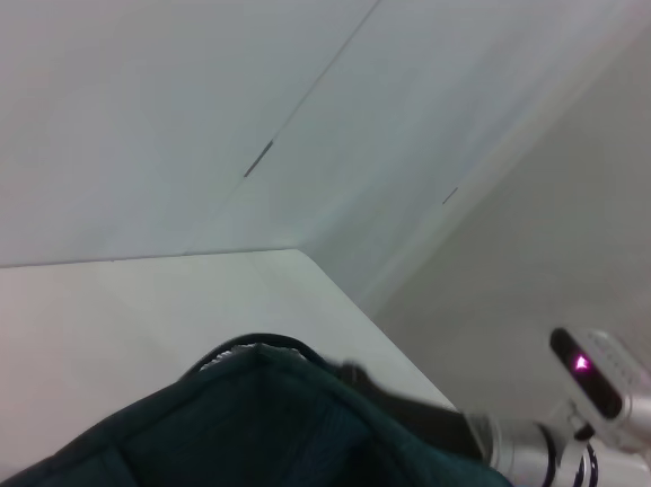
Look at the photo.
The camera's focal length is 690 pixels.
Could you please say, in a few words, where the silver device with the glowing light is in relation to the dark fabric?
To the right of the fabric.
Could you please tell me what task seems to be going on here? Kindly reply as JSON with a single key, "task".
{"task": "handling a dark green fabric item"}
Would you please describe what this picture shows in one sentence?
A dark green fabric item with a black edge fills the foreground in front of a white surface and pale walls, with part of a silver robotic device showing a pink light at the right.
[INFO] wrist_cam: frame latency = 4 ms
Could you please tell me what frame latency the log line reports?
The log line reports a frame latency of 4 ms.
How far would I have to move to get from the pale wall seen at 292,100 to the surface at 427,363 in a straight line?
1.204 m
